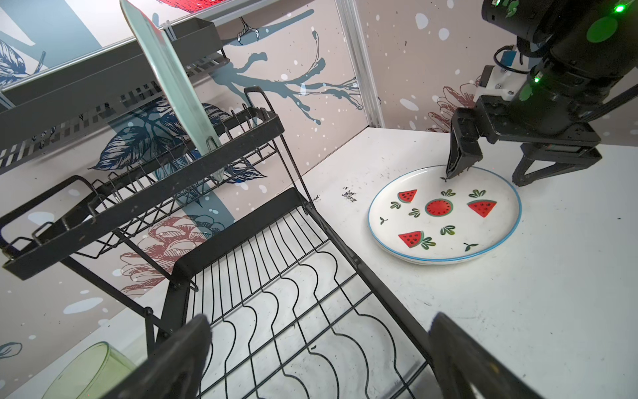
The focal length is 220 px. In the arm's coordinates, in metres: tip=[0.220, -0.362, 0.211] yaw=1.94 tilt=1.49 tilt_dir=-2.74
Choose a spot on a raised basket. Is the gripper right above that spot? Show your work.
Raised basket: at (138, 193)
Spot straight below the gripper: below the picture
Gap right in the picture ≈ -0.155 m
Gap up in the picture ≈ 0.123 m
Picture right, in the arm's axes = (cos(yaw), sin(yaw)) = (cos(1.94), sin(1.94)) = (-0.361, 0.933)
Picture up, in the arm's axes = (-sin(yaw), cos(yaw)) = (-0.933, -0.361)
Move = gap right × picture right + gap up × picture up = -0.155 × (-0.361, 0.933) + 0.123 × (-0.933, -0.361) = (-0.059, -0.189) m
Goal = tip + move = (0.220, -0.362) + (-0.059, -0.189) = (0.161, -0.551) m
Distance to move = √((-0.059)² + (-0.189)²) = 0.198 m
Lined up (within 0.02 m)? 0.198 ≥ 0.02, so no
